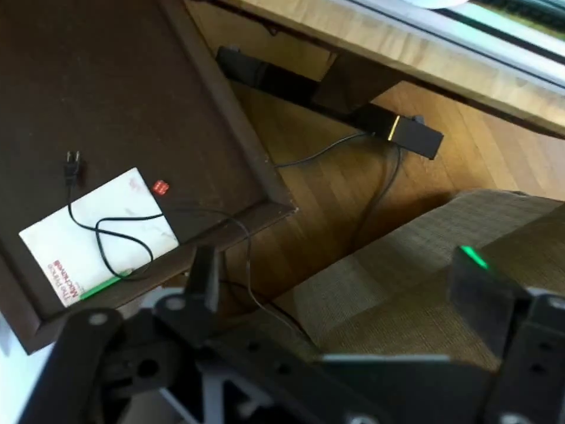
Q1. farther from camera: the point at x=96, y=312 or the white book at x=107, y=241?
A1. I think the white book at x=107, y=241.

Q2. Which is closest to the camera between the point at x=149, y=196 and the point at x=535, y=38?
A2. Should be the point at x=535, y=38.

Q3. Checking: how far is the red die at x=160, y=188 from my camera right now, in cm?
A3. The depth is 58.1 cm.

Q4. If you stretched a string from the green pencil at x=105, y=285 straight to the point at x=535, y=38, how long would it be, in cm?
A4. It comes to 60.2 cm.

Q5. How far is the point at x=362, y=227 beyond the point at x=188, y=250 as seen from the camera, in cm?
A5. The point at x=362, y=227 is farther by 68.9 cm.

